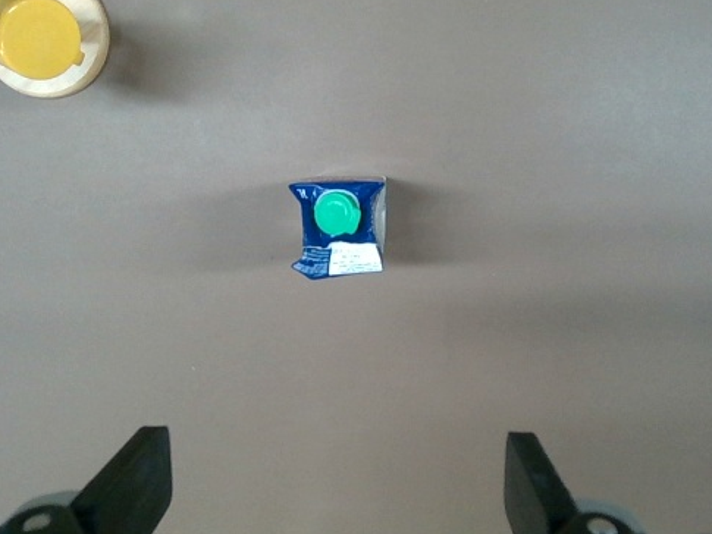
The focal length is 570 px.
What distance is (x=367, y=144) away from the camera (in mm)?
597

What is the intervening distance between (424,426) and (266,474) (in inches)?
7.55

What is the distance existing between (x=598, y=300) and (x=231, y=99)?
0.450 metres

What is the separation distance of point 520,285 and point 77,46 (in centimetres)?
48.2

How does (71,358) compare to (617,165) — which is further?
(71,358)

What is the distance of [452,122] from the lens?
58.9cm

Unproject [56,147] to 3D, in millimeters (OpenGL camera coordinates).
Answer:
(-319, 128, -609)

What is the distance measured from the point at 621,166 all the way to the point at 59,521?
1.993ft

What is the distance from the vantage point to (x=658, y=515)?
25.89 inches

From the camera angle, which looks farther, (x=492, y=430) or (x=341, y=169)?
(x=492, y=430)

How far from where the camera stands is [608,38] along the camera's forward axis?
22.34 inches

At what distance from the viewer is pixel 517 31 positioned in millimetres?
570

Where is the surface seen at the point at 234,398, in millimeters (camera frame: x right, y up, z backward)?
(-137, -148, -652)

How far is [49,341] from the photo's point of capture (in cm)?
64.8

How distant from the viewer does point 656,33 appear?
0.564 metres

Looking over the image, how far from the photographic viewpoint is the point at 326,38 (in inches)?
22.78

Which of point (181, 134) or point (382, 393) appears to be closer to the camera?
point (181, 134)

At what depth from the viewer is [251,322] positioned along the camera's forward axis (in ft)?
2.086

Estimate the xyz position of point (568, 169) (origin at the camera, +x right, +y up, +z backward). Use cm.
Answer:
(22.6, 10.4, -59.3)

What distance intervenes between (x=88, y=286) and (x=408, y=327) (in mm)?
356

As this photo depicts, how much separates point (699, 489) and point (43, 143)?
0.830 meters
